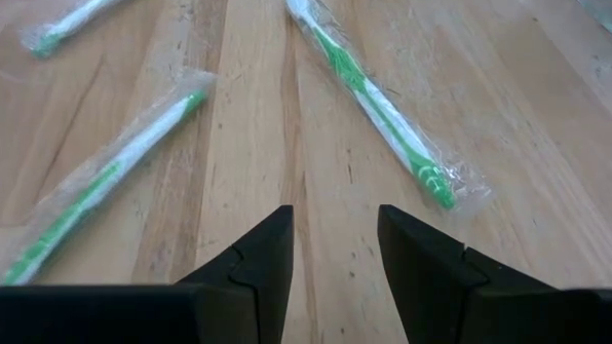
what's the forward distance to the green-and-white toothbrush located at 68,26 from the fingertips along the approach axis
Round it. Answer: 0.13 meters
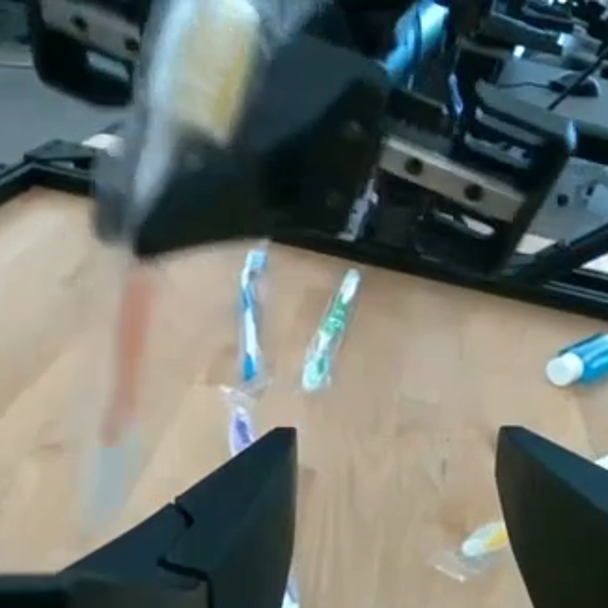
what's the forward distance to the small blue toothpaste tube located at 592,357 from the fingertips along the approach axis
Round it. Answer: 0.37 meters
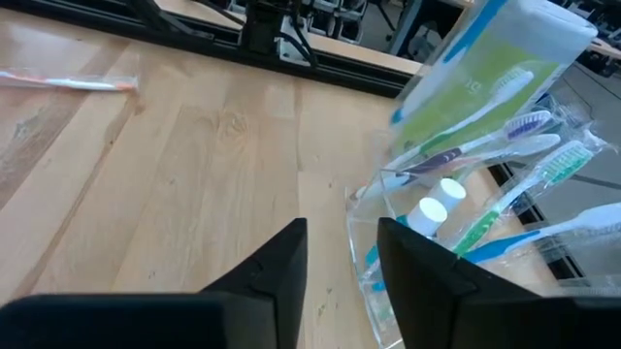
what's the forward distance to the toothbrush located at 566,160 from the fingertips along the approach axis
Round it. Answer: 0.09 meters
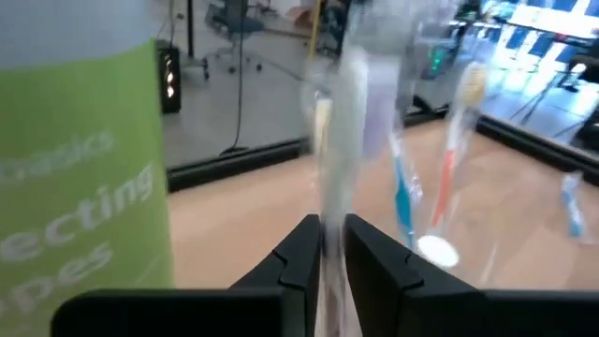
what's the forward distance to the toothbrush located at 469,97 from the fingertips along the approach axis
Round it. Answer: 0.12 meters
